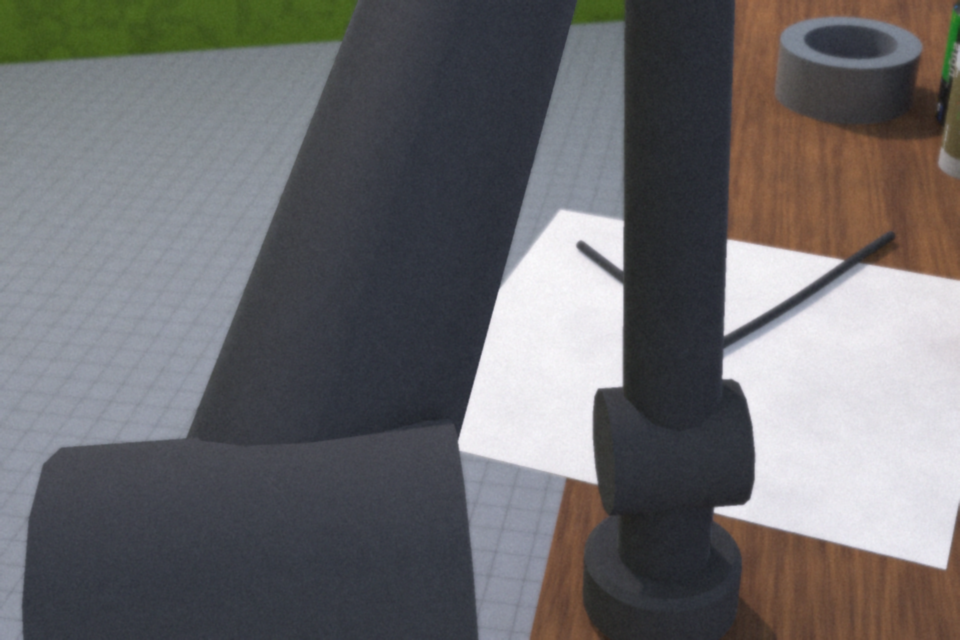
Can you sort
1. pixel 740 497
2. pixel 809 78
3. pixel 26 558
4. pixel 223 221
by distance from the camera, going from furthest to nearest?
pixel 223 221 → pixel 809 78 → pixel 740 497 → pixel 26 558

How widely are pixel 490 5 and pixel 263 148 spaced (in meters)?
2.81

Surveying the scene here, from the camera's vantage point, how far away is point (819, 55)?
1134 millimetres

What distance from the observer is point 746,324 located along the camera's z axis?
87.4 centimetres

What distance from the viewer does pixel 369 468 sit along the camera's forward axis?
0.671 feet

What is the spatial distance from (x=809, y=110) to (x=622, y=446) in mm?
626

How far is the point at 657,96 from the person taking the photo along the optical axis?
1.803 feet

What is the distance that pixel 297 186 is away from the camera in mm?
247

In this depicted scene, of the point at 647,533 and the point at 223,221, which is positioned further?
the point at 223,221

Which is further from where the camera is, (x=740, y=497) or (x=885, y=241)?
(x=885, y=241)

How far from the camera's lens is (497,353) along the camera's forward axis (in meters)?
0.86

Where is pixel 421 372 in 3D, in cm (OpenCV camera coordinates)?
(-0.9, 0.8, 22.5)

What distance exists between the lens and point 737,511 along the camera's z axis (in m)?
0.73

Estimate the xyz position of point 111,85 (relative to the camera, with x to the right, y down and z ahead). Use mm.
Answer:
(-869, -553, 3317)

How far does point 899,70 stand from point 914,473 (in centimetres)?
46.8

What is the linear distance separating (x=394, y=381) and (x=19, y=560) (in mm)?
1845

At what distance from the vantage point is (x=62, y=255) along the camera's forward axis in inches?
103.87

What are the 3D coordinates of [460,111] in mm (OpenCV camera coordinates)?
(-3, -37, 251)

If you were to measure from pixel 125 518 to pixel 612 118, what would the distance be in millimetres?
2981

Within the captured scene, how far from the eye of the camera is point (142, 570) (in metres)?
0.19

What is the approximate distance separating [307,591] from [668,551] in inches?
18.08

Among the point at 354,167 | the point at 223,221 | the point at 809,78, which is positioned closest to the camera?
the point at 354,167
